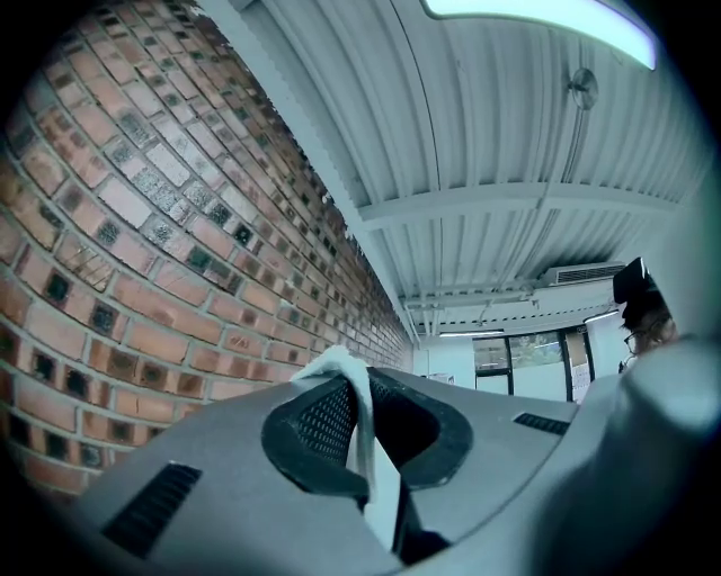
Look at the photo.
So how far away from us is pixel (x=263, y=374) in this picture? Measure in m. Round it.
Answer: 0.38
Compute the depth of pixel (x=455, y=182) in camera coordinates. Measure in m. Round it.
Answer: 1.06
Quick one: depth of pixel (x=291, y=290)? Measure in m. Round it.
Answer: 0.52
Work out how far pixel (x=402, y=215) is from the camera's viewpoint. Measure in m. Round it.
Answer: 1.19
